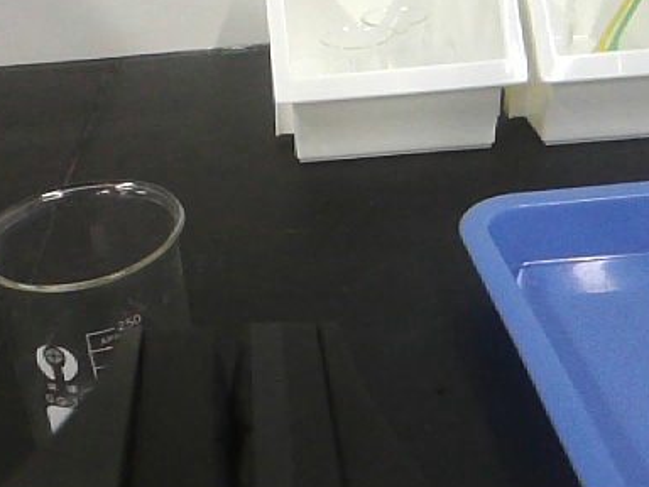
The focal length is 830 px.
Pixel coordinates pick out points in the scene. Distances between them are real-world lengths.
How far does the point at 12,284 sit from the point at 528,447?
0.203m

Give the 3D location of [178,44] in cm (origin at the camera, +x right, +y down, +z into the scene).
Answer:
(-13.8, -18.8, 77.2)

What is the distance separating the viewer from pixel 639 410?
0.355 metres

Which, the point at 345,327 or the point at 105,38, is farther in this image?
the point at 105,38

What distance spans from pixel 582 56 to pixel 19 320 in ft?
1.228

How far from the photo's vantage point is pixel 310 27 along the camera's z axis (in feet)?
1.942

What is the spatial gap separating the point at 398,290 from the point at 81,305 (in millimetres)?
191

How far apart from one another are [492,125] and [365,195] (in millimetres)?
101

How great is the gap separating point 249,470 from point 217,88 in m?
0.619

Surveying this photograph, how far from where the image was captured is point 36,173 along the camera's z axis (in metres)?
0.567

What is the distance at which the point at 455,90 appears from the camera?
513mm

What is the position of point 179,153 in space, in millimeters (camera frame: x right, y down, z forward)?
(-102, -64, 582)

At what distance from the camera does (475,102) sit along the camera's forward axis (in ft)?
1.762

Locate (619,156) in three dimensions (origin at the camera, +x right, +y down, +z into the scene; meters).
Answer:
(0.181, -0.055, 0.543)

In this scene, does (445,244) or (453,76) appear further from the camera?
(453,76)

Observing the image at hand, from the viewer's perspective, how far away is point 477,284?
0.432 m

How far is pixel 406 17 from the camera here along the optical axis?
2.255ft

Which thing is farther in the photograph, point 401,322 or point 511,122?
point 511,122

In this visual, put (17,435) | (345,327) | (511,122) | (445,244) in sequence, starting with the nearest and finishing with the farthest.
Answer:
1. (17,435)
2. (345,327)
3. (445,244)
4. (511,122)

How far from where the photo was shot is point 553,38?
518mm

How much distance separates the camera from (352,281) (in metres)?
0.438

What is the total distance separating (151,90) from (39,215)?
1.260 feet

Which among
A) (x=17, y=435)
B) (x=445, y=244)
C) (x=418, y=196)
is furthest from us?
(x=418, y=196)
